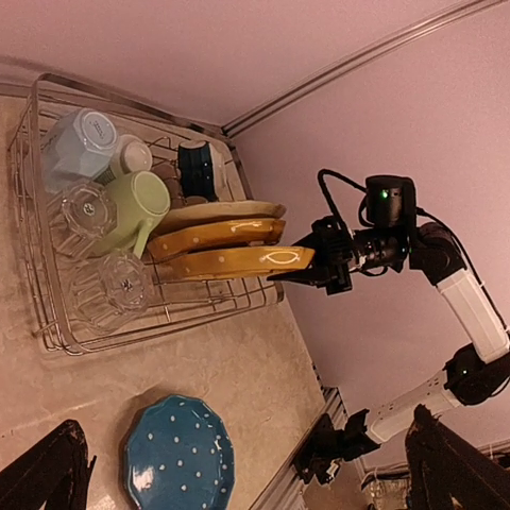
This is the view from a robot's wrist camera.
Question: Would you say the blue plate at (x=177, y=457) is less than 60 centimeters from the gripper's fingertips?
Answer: yes

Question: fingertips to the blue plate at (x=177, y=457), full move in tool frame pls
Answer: left 8.4 centimeters, down 34.8 centimeters, forward 22.0 centimeters

